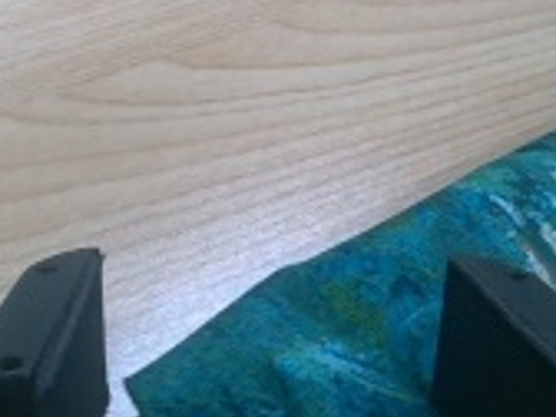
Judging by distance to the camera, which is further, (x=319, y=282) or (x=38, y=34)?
(x=38, y=34)

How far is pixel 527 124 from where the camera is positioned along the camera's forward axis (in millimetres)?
167

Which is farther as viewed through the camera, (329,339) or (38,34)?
(38,34)

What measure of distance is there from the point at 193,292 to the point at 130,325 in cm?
1.2

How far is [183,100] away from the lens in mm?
143

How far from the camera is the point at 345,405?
0.091 m

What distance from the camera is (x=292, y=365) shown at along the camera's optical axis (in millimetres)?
94

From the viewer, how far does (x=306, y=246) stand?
0.130m

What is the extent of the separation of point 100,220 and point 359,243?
0.046 m

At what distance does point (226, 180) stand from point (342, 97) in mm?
36

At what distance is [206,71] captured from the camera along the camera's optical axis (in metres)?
0.149

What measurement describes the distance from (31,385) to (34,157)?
0.228ft

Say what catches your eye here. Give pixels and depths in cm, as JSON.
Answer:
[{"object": "cloth", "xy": [302, 395], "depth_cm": 9.1}]

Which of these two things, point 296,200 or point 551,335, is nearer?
point 551,335

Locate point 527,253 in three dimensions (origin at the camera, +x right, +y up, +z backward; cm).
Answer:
(4.0, -0.8, -12.0)

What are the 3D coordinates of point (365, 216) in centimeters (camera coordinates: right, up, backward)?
(1.6, -0.2, -13.8)

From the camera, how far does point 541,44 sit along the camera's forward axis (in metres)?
0.185

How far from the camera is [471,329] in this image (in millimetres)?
85
